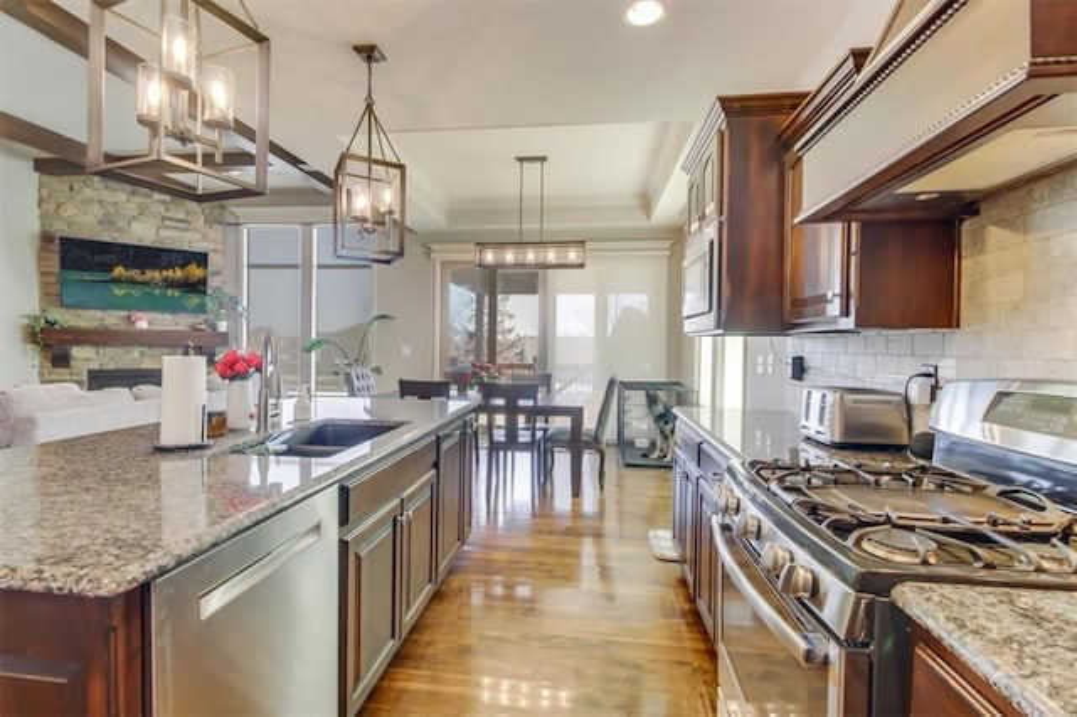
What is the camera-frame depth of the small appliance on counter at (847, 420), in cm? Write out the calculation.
Opposite edges: (800, 416), (905, 418)
True span across the line of sight ≈ 38.2 cm
Span in pixels = √((905 - 800)² + (418 - 416)²) = 105 px
Focal length ≈ 520 px
Depth = focal length × true span / span in pixels = 520 × 38.2 / 105 = 189.2 cm
